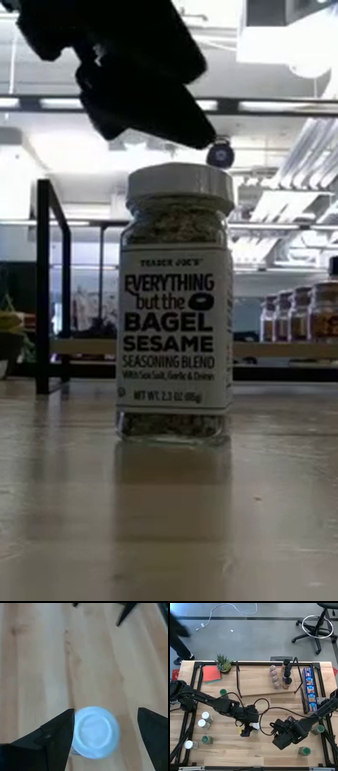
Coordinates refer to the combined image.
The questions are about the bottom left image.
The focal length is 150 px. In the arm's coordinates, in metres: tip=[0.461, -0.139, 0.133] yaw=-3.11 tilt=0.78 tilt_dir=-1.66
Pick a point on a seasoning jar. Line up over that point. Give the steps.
Seasoning jar: at (92, 731)
Where the gripper would land: (99, 722)
Gap right in the image ≈ -0.005 m
Gap up in the image ≈ -0.009 m
Image right, in the arm's axes = (cos(yaw), sin(yaw)) = (cos(-3.11), sin(-3.11)) = (-1.000, -0.032)
Image up, in the arm's axes = (-sin(yaw), cos(yaw)) = (0.032, -1.000)
Move = gap right × image right + gap up × image up = -0.005 × (-1.000, -0.032) + (-0.009) × (0.032, -1.000) = (0.005, 0.009) m
Target = tip + move = (0.461, -0.139) + (0.005, 0.009) = (0.466, -0.130) m
Distance to move = √(0.005² + 0.009²) = 0.010 m
Lined up before the move (within 0.02 m)? 0.010 < 0.02, so yes
